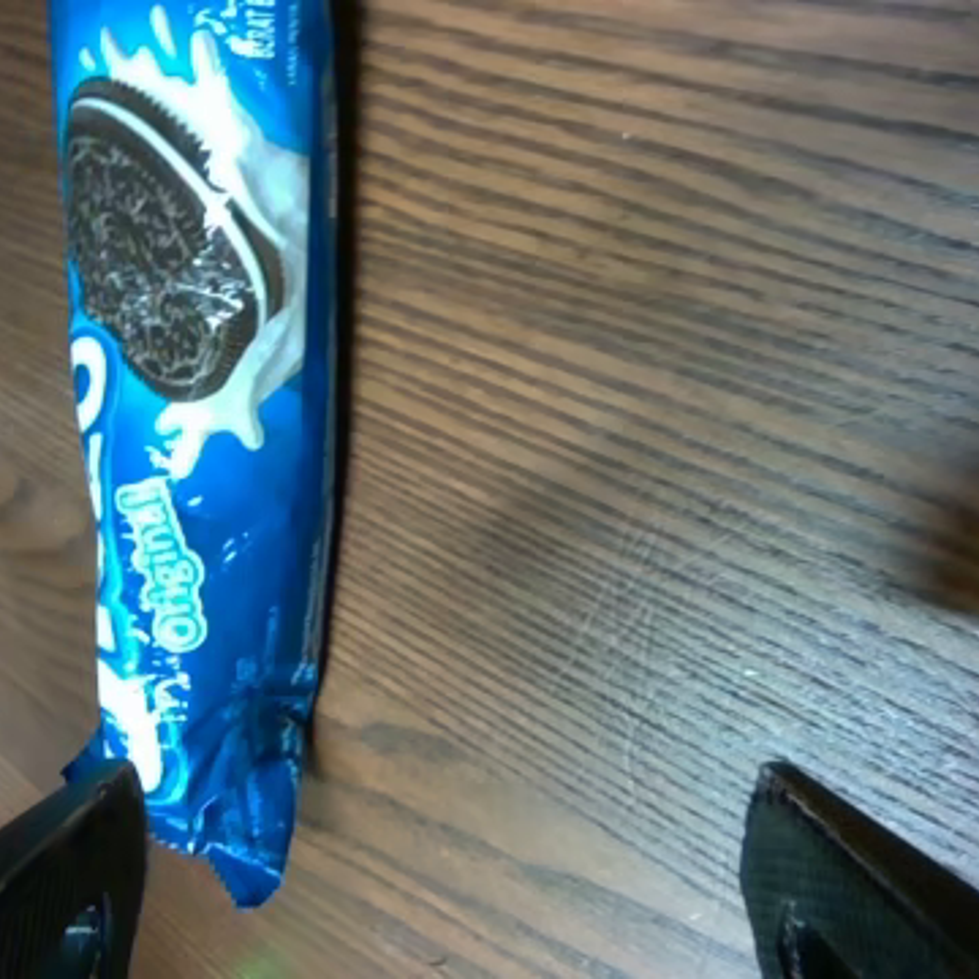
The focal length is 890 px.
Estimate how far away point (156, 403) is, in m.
0.143
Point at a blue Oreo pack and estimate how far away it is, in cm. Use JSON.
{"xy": [191, 80], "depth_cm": 12.3}
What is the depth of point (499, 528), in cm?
14.7
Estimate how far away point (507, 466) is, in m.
0.142
